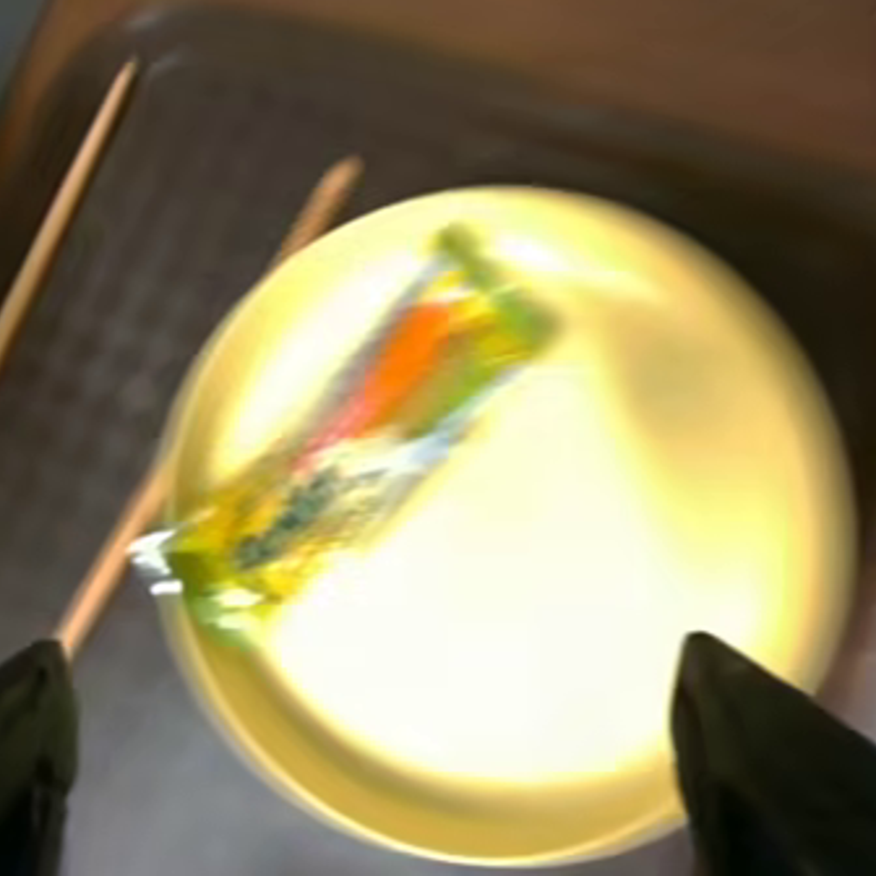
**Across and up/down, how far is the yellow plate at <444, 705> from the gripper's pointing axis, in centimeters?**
2.4 cm to the right, then 10.8 cm down

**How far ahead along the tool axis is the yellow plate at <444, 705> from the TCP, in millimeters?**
113 mm

